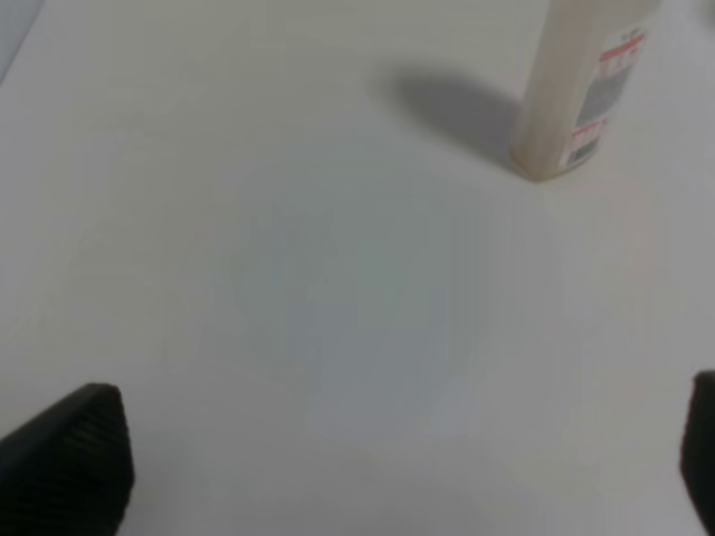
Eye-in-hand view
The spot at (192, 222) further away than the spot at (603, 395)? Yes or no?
yes
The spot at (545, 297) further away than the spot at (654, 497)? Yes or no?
yes
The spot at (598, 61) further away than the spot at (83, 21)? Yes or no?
no
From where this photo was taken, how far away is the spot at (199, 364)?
Around 36.6 cm.
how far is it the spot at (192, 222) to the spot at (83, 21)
Close to 24.1 cm.
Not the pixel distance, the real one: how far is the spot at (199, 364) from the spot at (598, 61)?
Around 27.7 cm.
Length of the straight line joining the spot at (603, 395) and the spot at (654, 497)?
About 5.6 cm.
